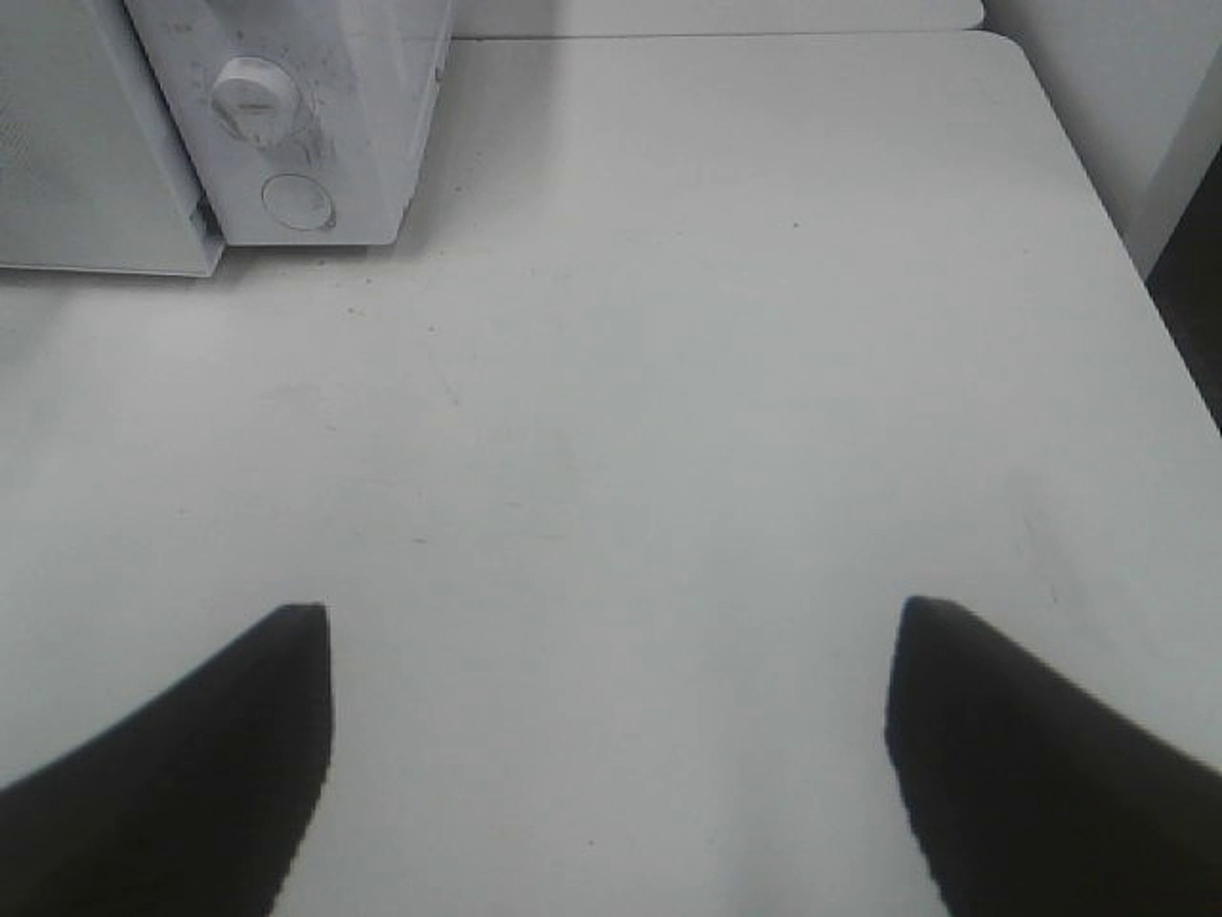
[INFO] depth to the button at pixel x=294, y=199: 49.8 centimeters.
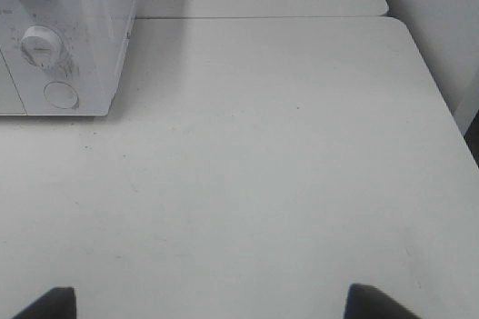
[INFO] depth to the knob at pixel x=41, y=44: 43.4 centimeters.
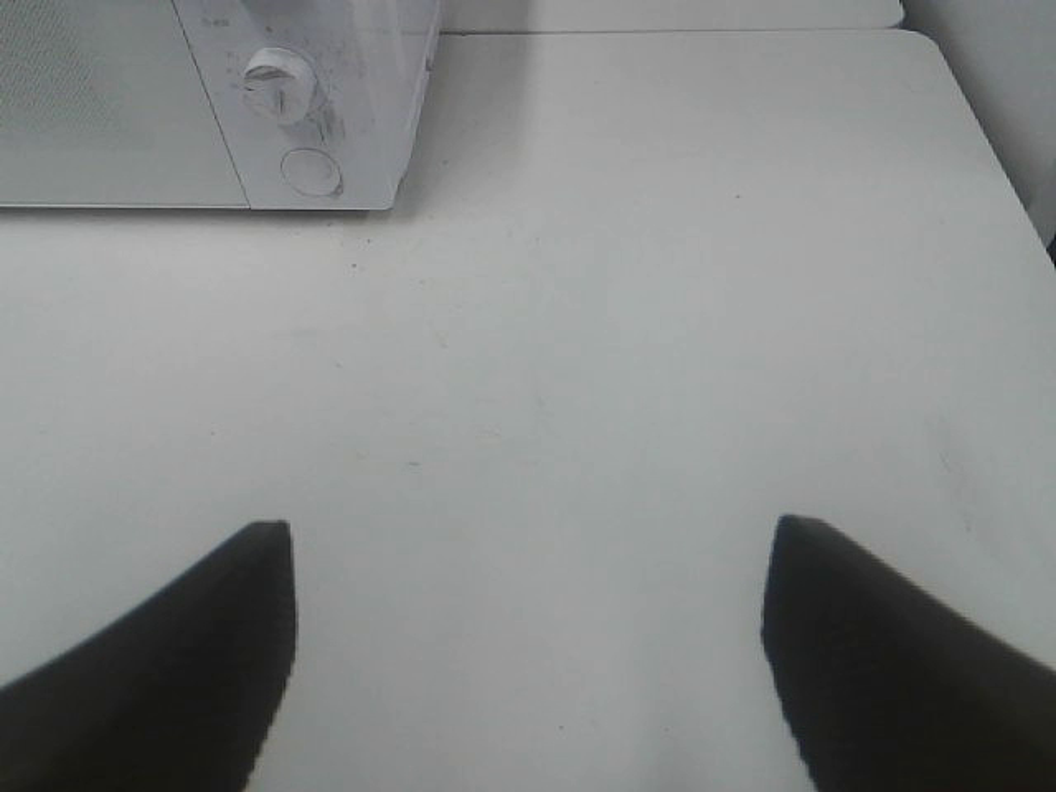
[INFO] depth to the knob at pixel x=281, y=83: 43.8 centimeters.
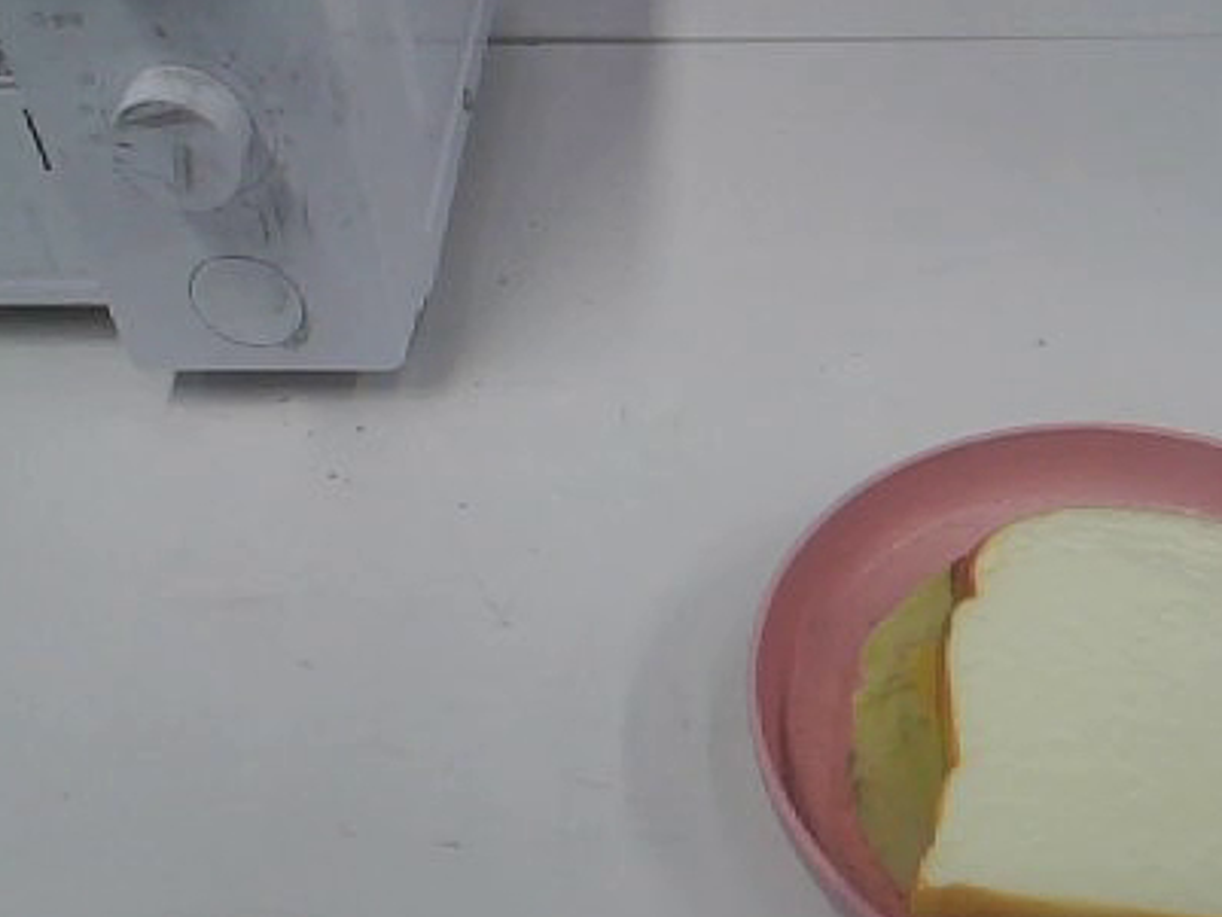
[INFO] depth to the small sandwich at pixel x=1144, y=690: 38.3 centimeters.
